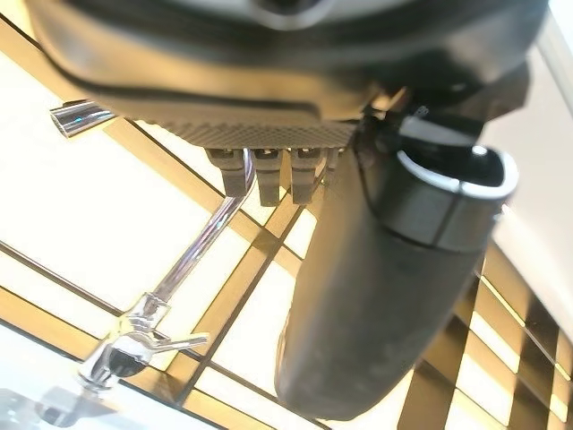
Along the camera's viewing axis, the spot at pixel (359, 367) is 0.07 m out.
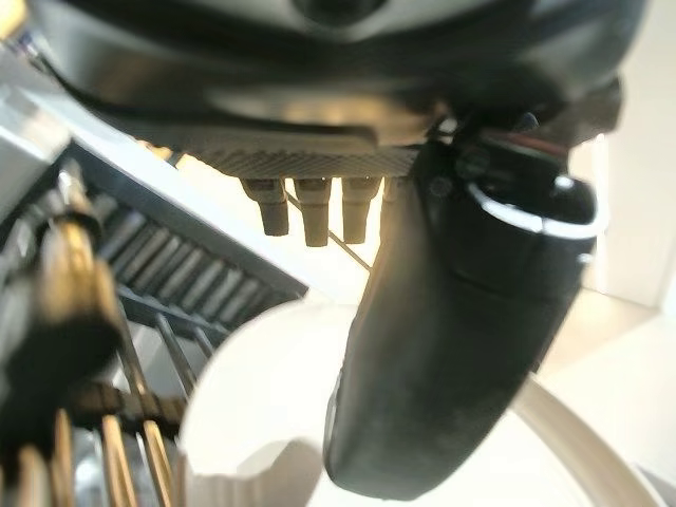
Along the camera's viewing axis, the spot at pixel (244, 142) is 0.06 m out.
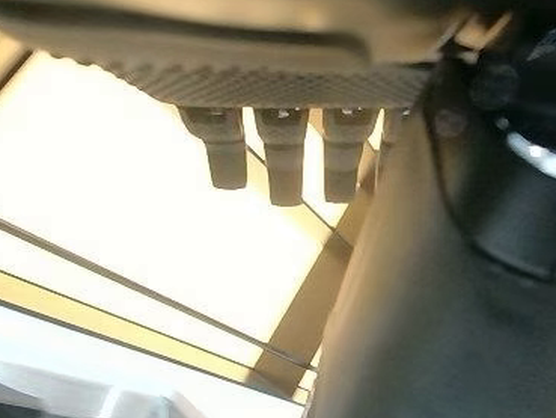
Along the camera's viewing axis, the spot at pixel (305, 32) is 0.06 m out.
